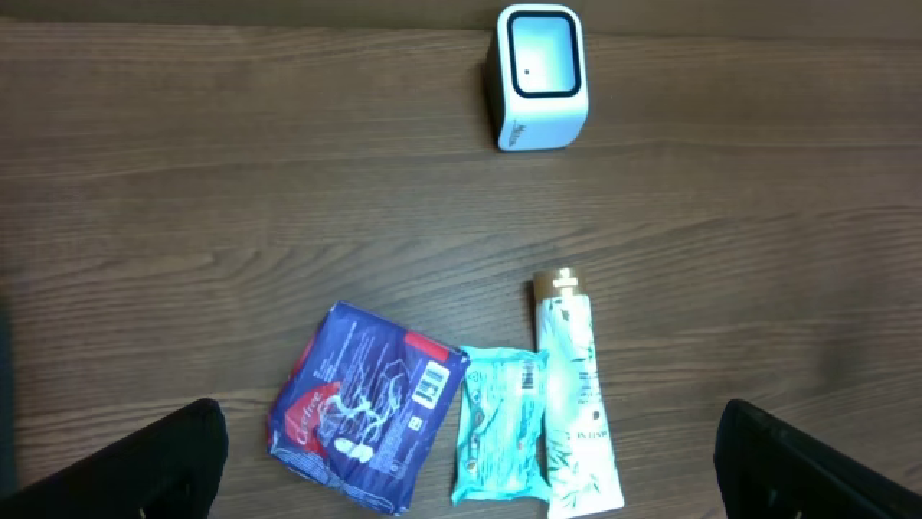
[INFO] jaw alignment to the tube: 0.097 m to the right, 0.234 m down
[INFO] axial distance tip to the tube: 0.215 m
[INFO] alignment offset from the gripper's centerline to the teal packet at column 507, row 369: 0.039 m to the right, 0.192 m down
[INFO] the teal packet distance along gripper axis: 0.254 m
